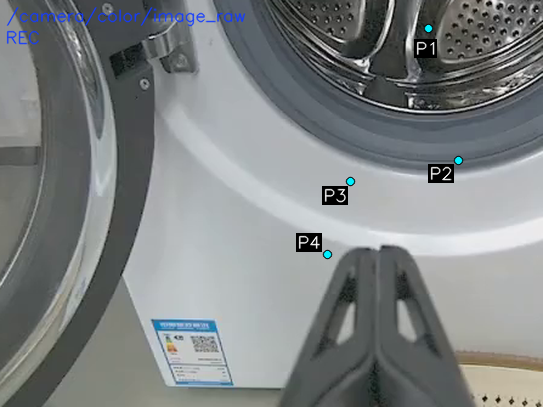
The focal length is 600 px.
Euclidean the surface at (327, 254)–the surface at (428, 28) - 0.432 m.
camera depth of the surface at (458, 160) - 0.491 m.
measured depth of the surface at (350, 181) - 0.523 m.
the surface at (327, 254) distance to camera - 0.550 m.
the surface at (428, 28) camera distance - 0.819 m.
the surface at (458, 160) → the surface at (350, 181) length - 0.097 m.
